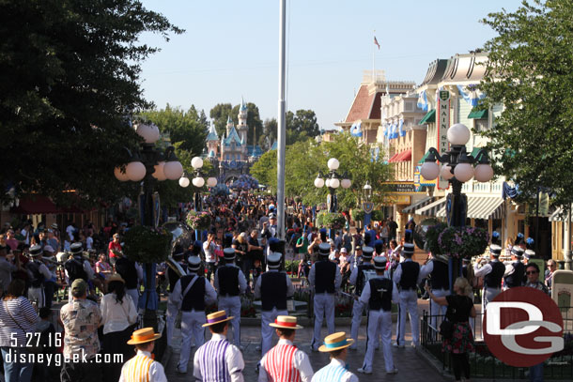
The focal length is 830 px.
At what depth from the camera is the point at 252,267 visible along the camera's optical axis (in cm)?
2094

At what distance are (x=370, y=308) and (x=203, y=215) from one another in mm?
11768

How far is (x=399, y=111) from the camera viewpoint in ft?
176

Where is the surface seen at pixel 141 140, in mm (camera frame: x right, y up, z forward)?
(-2354, 823, 13484)

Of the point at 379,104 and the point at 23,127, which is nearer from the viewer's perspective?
the point at 23,127

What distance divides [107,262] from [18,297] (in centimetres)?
834

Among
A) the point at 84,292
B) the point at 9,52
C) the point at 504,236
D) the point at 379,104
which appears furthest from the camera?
the point at 379,104

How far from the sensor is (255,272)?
805 inches

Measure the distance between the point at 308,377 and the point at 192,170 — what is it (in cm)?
4245

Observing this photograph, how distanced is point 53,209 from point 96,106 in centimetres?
1711

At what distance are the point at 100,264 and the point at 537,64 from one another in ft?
32.9

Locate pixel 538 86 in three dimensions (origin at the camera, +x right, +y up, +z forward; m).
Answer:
(5.18, 2.14, 17.08)

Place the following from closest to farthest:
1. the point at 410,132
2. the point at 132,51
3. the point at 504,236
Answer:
the point at 132,51 < the point at 504,236 < the point at 410,132

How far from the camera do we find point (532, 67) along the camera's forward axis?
17.6 meters

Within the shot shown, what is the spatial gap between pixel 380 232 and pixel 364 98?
47.0 m

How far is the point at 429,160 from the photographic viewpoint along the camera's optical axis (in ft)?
49.0

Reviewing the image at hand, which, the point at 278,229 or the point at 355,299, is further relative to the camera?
the point at 278,229

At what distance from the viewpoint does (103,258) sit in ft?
56.5

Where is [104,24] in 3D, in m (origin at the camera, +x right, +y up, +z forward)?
(-2.77, 2.54, 12.69)

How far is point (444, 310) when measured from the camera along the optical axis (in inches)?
576

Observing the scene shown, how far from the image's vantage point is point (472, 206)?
35.1m

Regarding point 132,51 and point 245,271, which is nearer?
point 132,51

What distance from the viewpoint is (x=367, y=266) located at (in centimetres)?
1462
